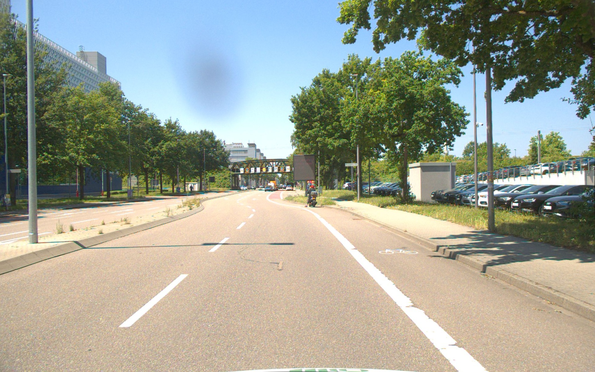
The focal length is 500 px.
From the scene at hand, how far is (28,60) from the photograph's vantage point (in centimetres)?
1144

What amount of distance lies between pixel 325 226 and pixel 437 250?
7506 millimetres

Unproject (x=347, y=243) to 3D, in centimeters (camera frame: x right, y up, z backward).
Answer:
(121, -153, -1334)

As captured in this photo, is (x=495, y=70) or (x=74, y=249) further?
(x=495, y=70)

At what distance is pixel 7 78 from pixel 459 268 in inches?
1849

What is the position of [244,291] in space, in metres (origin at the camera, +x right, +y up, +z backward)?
(-0.85, -1.52, -7.32)

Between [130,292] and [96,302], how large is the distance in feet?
2.15

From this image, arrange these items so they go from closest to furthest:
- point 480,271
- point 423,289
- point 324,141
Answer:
point 423,289 < point 480,271 < point 324,141

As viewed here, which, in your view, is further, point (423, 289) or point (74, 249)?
point (74, 249)

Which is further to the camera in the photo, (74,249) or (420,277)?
(74,249)

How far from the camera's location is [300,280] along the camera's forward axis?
26.7 ft

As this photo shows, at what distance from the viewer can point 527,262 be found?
29.4ft

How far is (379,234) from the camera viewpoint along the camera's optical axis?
50.7ft

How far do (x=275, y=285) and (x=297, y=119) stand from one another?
41.6m

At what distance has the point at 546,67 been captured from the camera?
14161mm

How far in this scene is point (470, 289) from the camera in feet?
24.7

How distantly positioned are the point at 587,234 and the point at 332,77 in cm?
4263

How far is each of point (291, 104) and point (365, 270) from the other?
42.3 metres

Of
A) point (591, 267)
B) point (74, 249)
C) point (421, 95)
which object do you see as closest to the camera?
point (591, 267)

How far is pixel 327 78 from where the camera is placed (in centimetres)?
5036

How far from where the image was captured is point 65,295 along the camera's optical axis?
6.96 meters

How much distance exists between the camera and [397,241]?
1353 centimetres

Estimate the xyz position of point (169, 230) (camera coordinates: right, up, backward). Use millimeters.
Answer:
(-4592, -1552, -17296)
